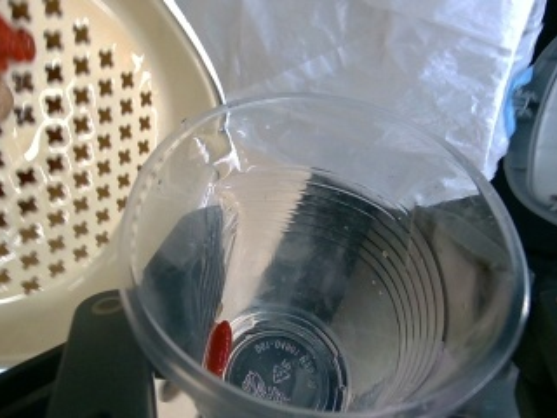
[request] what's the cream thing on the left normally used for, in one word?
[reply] draining
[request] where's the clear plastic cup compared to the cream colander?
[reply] the clear cup is next to the colander, on its right.
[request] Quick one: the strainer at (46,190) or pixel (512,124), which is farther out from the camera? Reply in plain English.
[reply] Pixel (512,124) lies farther out.
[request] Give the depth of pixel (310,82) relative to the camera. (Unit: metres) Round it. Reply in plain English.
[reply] Depth: 0.19 meters.
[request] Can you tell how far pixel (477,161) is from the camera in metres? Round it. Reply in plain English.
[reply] Roughly 0.19 meters.
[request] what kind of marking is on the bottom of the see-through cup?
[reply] it has raised lettering and symbols moulded into the round base.
